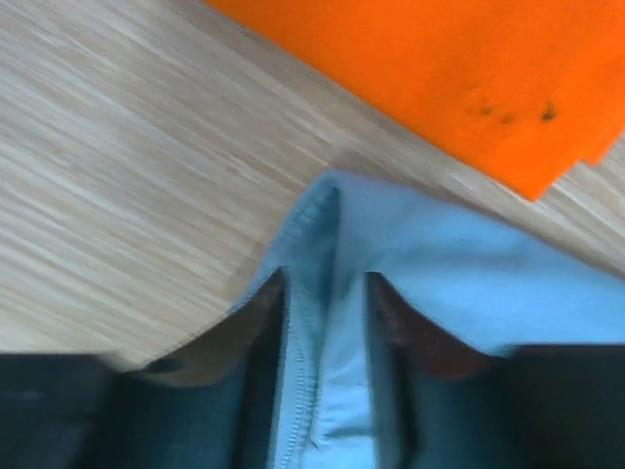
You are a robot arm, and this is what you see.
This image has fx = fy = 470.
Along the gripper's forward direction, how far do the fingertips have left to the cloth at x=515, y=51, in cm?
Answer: 4.6
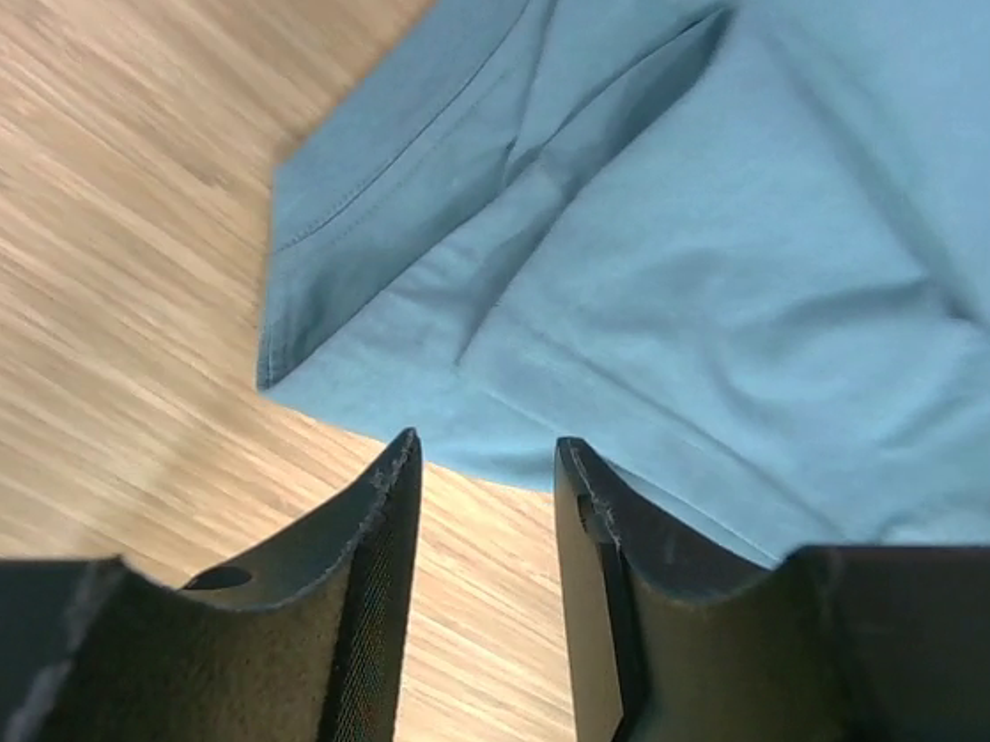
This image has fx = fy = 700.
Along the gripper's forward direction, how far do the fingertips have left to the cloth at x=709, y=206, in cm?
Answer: 9.4
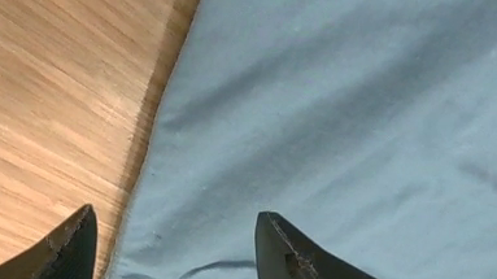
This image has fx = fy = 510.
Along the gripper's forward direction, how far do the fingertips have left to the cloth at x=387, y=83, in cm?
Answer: 8.1
